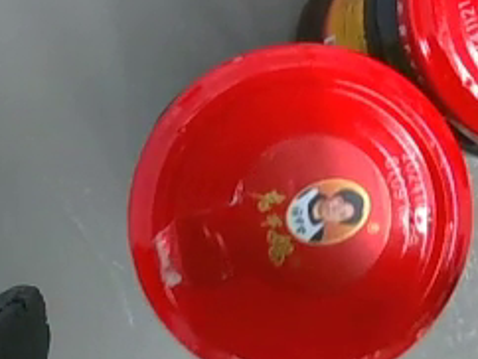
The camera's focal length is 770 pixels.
the red lid @ 303,202 depth value = 14.1 centimetres
width across the red lid @ 303,202 = 6.4 centimetres
